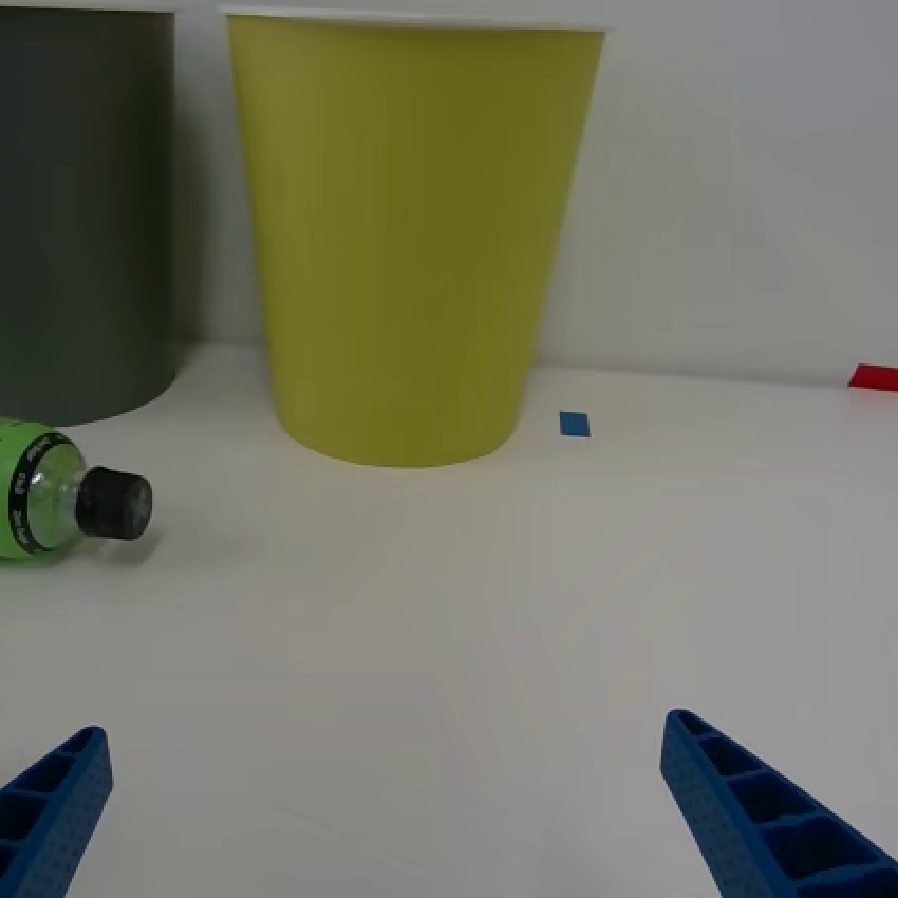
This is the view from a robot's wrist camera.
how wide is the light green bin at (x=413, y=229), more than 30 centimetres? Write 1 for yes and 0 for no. 0
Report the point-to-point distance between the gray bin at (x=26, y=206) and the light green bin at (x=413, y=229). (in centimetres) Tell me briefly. 21 centimetres
